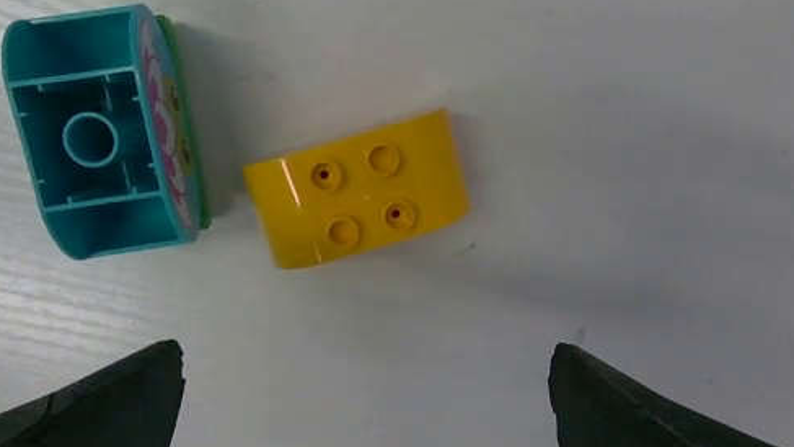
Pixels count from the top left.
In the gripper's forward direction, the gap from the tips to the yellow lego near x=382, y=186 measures 5.1 centimeters.
